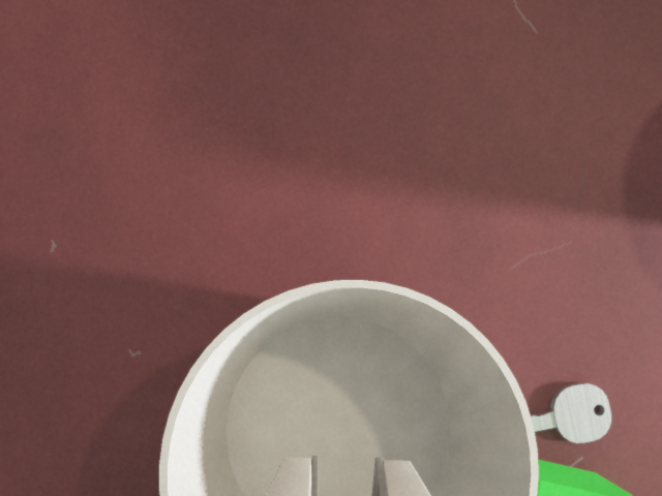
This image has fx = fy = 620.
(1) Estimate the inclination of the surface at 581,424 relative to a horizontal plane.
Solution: around 0 degrees
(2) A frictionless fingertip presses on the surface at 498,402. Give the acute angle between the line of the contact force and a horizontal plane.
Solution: around 10 degrees
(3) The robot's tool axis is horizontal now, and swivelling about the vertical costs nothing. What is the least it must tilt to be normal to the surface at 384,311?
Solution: around 15 degrees
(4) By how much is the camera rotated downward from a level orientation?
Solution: around 85 degrees
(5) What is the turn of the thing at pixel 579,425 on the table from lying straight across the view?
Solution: around 10 degrees
